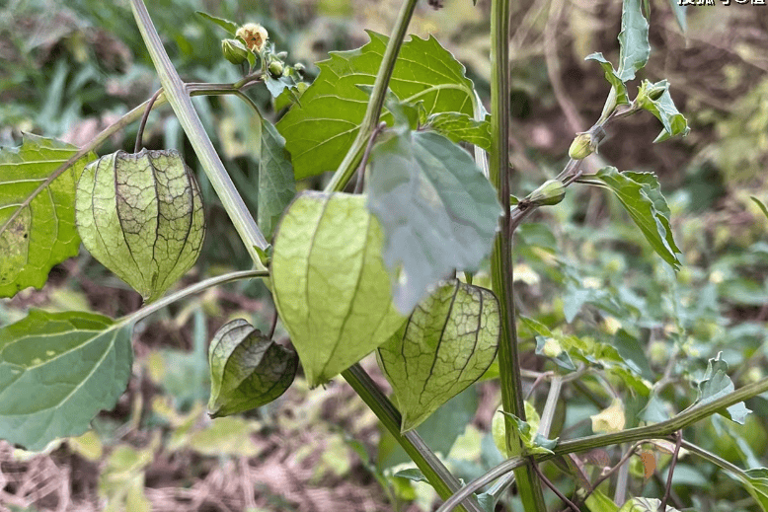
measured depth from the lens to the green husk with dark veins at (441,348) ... 19.2 centimeters.
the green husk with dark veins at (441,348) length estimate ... 3.2 centimeters.
